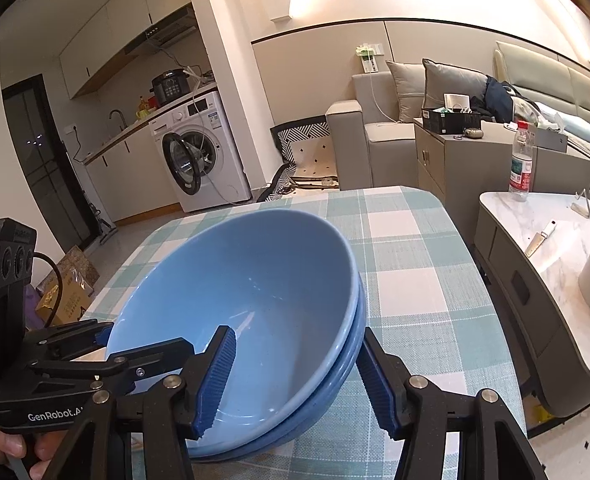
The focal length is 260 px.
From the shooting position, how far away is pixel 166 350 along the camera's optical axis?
0.126 metres

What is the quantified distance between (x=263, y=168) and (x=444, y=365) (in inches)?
67.23

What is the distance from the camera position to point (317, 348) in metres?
0.136

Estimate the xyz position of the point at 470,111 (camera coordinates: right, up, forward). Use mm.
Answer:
(576, 449, 624)

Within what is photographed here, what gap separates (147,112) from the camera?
1.712 metres

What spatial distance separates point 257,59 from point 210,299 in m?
2.143

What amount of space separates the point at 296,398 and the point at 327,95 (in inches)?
82.49

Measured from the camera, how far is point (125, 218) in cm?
230.0

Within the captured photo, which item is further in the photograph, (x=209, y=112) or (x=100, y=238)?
(x=100, y=238)

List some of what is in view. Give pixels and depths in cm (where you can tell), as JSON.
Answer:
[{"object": "marble side table", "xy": [532, 222]}, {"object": "water bottle", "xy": [522, 163]}, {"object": "green-checked tablecloth", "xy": [407, 247], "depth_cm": 33.3}]

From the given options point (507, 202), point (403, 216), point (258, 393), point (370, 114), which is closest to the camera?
point (258, 393)

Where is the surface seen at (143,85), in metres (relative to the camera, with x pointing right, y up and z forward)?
(-1.457, 1.575, 1.853)

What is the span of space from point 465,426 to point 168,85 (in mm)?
2100

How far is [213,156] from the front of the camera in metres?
1.647

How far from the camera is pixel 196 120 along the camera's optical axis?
150.2 centimetres

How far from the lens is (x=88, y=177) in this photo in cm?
202.0

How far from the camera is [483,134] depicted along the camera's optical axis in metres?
0.579

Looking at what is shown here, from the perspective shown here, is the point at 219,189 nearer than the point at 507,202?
No
